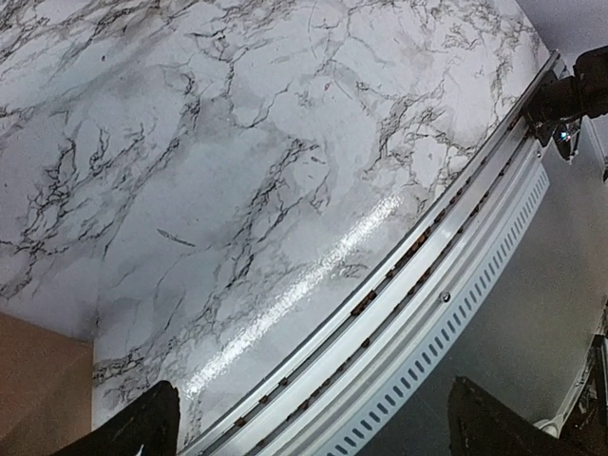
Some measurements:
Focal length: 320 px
Prompt: The brown two-cup cardboard carrier sits on which side of the fingers, left or right? Return JSON.
Response: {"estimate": "left"}

Prompt: If the hand keeps moving straight where it points, how far until the fingertips are level with the brown two-cup cardboard carrier? (in centimetres) Return JSON.
Response: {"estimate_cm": 4.8}

Prompt: From what the wrist cam shows, up or down to be dead-on the brown two-cup cardboard carrier? Return JSON.
Response: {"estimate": "down"}

